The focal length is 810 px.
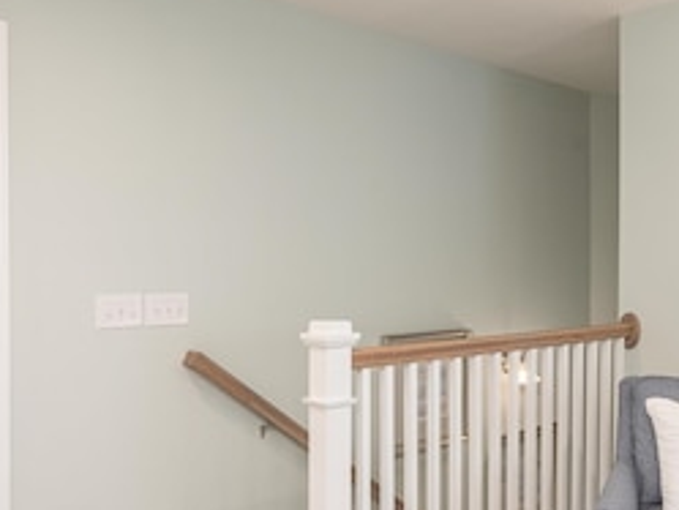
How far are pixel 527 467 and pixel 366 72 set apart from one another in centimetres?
201

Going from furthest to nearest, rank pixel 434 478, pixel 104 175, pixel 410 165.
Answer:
pixel 410 165 → pixel 104 175 → pixel 434 478

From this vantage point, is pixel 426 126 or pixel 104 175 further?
pixel 426 126

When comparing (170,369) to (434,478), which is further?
(170,369)

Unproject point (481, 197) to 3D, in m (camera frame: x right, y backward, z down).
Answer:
(0.80, -4.39, -0.31)

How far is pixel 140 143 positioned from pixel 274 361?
1.04 meters

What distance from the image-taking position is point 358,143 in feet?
12.7

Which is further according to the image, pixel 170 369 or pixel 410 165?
pixel 410 165

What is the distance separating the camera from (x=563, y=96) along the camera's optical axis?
15.9 ft

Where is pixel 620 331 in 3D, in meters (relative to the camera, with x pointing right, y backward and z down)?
(1.17, -3.17, 0.32)

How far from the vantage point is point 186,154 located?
3.32 meters

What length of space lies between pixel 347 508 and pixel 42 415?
1212 millimetres

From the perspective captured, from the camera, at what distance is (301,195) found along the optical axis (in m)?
3.66

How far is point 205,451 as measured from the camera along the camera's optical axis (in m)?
3.35

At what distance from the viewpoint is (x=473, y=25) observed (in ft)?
12.3

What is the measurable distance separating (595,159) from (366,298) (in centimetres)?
208

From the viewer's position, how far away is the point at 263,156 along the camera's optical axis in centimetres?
354

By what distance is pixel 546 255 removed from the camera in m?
4.72

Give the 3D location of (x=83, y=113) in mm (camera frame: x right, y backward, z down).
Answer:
(-847, -3087, -488)

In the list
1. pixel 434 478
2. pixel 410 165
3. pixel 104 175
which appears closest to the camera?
pixel 434 478

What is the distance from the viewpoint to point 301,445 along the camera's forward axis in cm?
356

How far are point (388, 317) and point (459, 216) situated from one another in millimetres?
723

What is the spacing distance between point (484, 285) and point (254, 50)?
1738 mm
